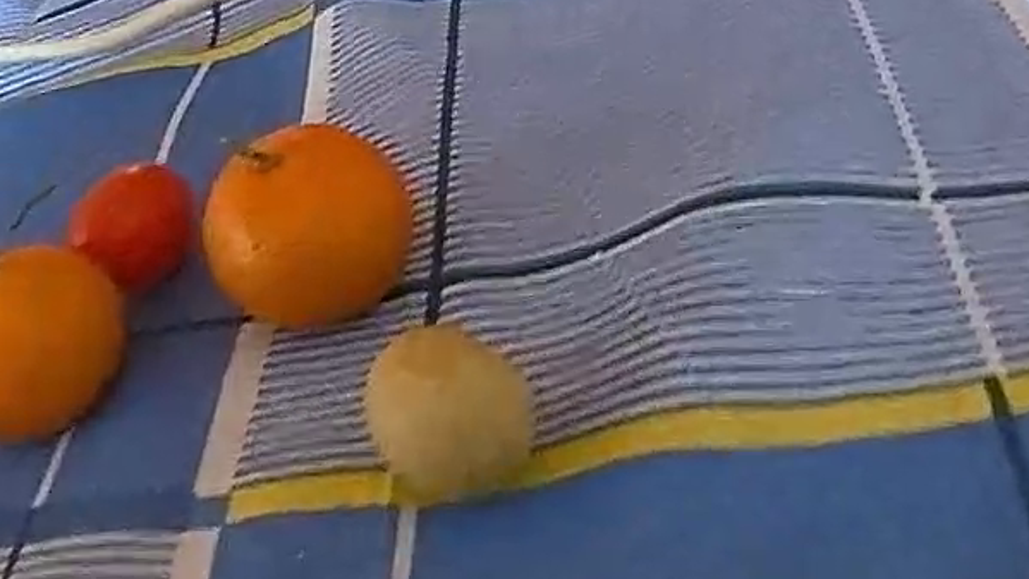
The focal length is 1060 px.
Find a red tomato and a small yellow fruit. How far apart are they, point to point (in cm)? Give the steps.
Red tomato: at (129, 225), depth ≈ 20.7 cm
Small yellow fruit: at (445, 402), depth ≈ 15.2 cm
Gap in the image plane ≈ 8.3 cm
Depth gap = 20.7 - 15.2 = 5.5 cm
Total distance = sqrt(gap in the image plane^2 + depth gap^2) = sqrt(8.3^2 + 5.5^2) = 10.0 cm
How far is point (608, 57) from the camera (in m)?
0.225
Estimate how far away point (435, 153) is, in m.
0.218
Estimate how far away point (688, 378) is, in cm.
16.5
